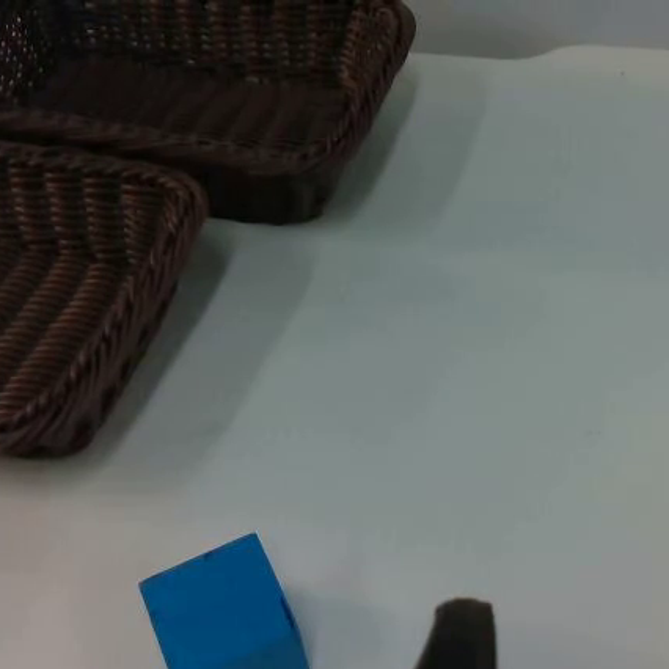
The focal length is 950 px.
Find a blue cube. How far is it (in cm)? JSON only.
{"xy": [222, 619], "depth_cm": 37.3}
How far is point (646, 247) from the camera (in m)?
0.578
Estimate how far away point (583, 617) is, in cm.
42.1
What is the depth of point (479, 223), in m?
0.594
